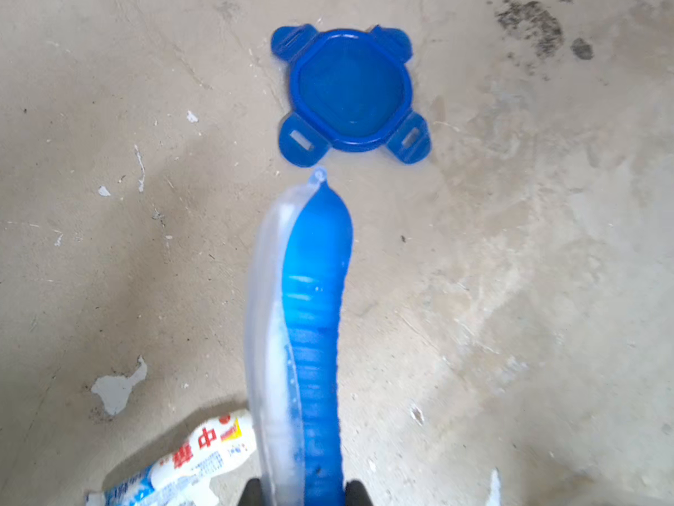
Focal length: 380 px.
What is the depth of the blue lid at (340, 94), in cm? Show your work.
True span ≈ 8.5 cm
Edges: (290, 99), (412, 89)
Span in pixels = √((412 - 290)² + (99 - 89)²) = 122 px
Depth = focal length · true span / span in pixels = 380 · 8.5 / 122 = 26.5 cm
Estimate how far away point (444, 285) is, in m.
0.239
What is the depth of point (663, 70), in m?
0.302
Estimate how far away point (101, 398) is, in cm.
20.2
